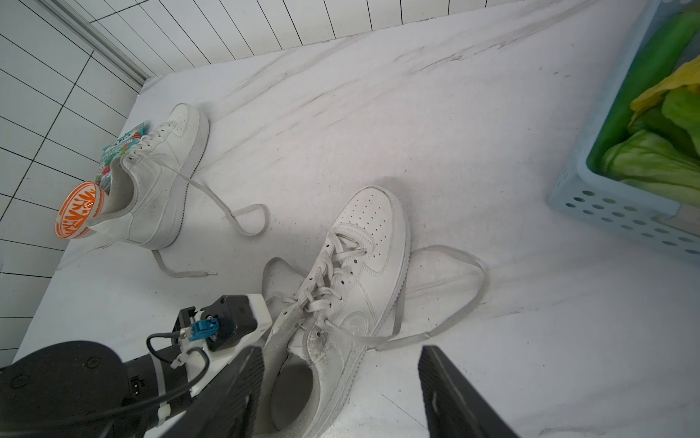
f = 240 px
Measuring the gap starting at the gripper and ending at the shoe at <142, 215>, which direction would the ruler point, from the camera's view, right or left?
left

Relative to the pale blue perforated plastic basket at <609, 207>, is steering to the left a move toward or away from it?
away from

